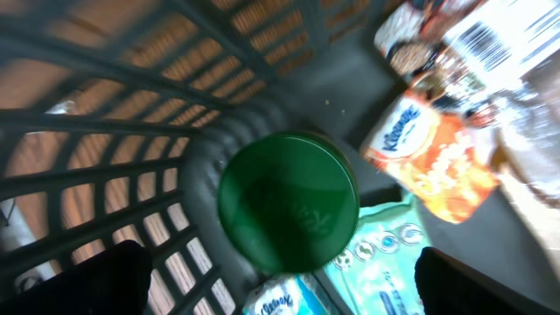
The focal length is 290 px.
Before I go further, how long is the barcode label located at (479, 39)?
approximately 0.9 inches
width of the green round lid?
approximately 2.5 inches
